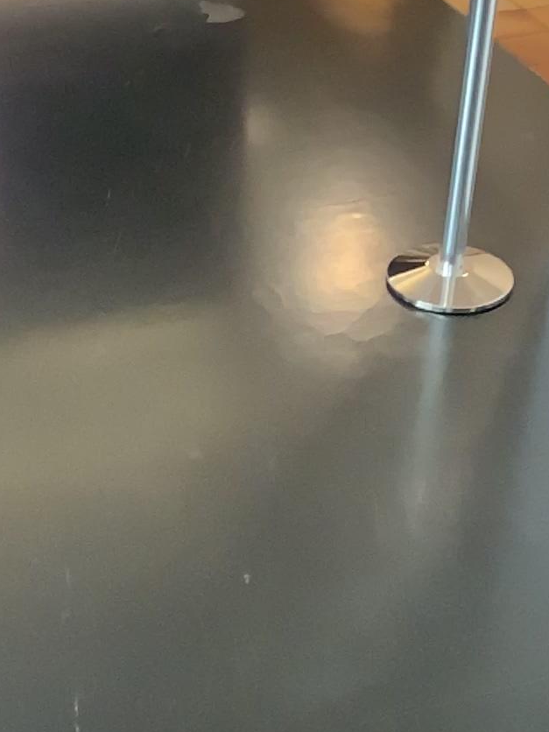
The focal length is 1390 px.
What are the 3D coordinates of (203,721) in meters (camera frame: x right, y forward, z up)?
(-0.14, 2.66, -0.68)

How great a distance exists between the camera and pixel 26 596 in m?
2.91

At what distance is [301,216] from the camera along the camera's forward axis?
427 centimetres

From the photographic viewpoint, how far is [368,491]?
3.23 m

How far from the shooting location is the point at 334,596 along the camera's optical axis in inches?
116

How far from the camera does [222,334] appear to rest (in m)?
3.74

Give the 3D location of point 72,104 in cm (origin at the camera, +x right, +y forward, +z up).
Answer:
(-72, 496, 94)

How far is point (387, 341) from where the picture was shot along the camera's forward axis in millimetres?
3733

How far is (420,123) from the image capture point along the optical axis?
4847mm

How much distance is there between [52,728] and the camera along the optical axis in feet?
8.61

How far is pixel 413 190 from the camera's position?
443 cm

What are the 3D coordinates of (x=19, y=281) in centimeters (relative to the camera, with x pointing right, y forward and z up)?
(-72, 392, 24)
